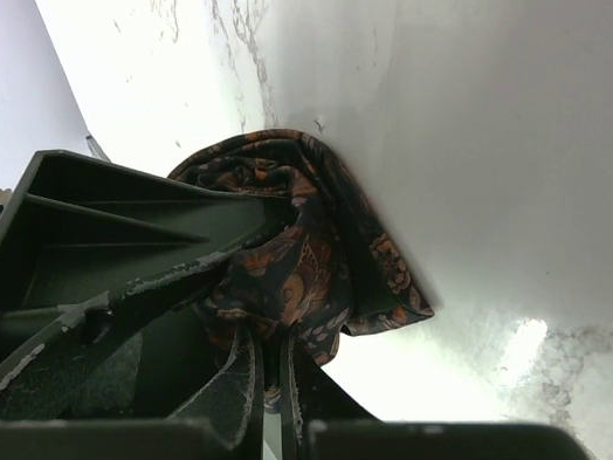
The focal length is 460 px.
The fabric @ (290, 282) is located 27 mm from the end effector's fingertips.
